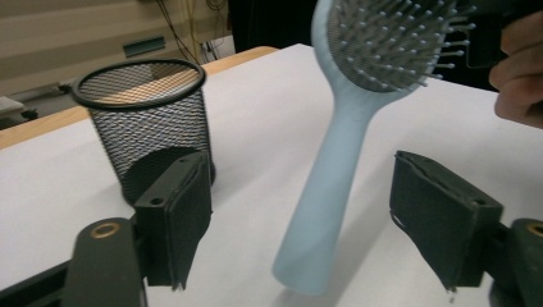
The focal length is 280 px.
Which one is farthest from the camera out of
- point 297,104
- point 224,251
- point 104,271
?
point 297,104

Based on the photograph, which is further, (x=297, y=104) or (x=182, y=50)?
(x=182, y=50)

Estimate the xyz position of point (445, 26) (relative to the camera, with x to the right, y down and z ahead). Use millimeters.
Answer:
(84, -62, 134)

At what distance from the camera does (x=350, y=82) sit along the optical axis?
149mm

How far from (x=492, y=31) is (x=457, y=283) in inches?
6.58

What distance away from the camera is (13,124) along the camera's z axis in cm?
146.8

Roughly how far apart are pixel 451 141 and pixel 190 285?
296mm

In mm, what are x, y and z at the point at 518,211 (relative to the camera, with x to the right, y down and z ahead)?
(200, 47, 224)

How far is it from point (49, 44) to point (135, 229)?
4.627 ft

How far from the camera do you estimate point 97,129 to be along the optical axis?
7.40 inches

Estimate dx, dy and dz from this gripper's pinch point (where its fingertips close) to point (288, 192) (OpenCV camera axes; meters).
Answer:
(0.005, 0.027, 0.131)

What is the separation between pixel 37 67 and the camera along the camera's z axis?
1105 mm

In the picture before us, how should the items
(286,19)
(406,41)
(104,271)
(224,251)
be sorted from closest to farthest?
(104,271), (406,41), (224,251), (286,19)

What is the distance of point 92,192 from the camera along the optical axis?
0.797 ft

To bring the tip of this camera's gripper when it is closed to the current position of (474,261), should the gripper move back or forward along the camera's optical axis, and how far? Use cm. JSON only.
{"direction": "back", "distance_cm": 4.4}

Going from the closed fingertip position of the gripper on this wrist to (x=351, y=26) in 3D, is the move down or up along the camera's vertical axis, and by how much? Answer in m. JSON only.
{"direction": "up", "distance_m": 0.071}

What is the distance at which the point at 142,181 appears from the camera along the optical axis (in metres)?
0.210

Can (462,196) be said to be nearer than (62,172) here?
Yes

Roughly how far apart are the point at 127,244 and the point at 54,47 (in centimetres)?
142.5

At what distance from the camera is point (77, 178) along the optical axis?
25.8 centimetres

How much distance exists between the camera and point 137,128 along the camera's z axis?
180 millimetres

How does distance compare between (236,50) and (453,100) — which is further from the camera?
(236,50)

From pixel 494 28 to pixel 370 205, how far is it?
0.145m

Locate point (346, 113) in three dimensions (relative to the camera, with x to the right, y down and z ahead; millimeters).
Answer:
(40, -22, 150)

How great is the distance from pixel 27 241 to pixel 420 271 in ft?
0.922

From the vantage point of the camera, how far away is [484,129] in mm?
322

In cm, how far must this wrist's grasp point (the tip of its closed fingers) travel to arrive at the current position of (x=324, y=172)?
3.8
